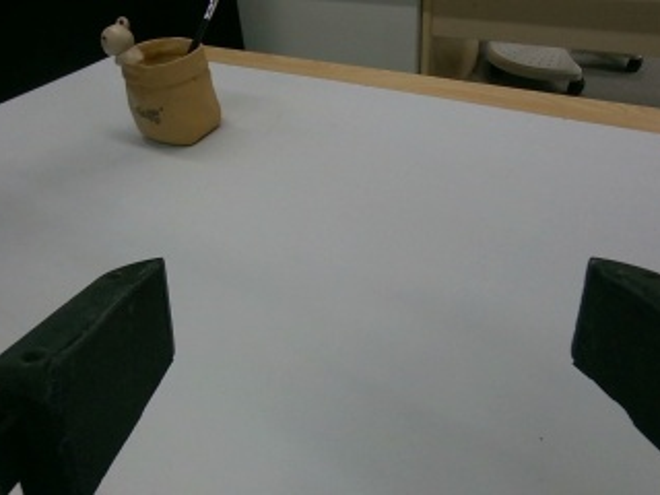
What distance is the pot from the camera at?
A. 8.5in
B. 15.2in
B. 15.2in
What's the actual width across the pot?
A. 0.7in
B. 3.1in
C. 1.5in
B. 3.1in
